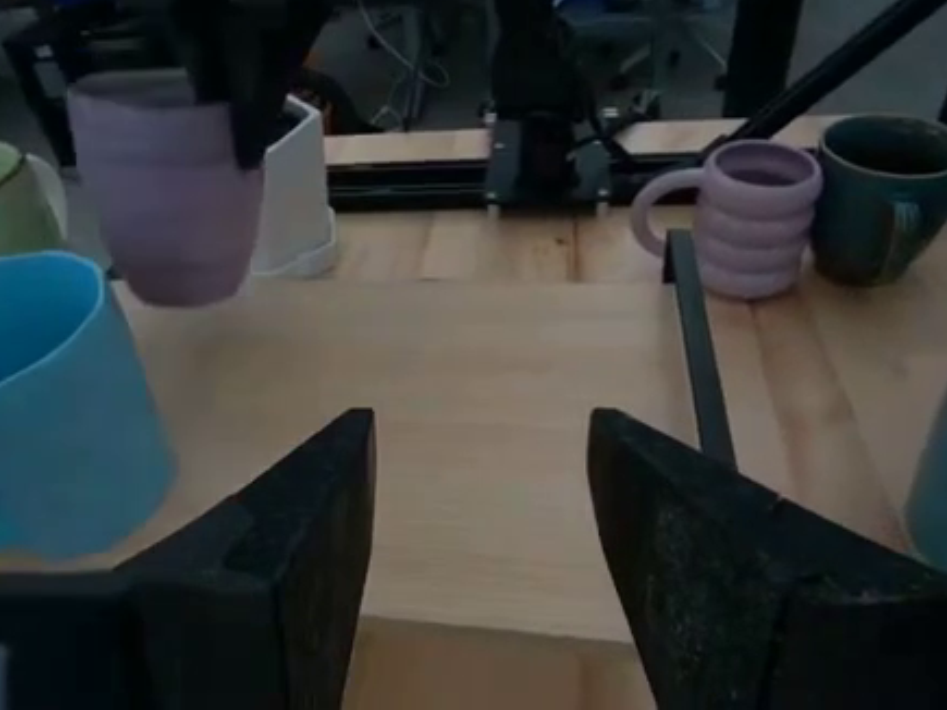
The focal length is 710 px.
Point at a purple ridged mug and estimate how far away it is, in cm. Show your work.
Location: (175, 194)
Edge pixels: (99, 208), (234, 158)
Size in the image = sqrt((234 - 99)^2 + (208 - 158)^2) = 144 px
Real size ≈ 5.9 cm
Depth = focal length * real size / size in the image = 710 * 5.9 / 144 = 29.1 cm
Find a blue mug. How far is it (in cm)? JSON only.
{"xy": [35, 419], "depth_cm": 23.0}
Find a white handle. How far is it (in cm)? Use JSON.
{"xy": [48, 179], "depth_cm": 35.8}
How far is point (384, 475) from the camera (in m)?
0.295
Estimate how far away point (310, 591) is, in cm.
6.8
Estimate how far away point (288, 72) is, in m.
0.295
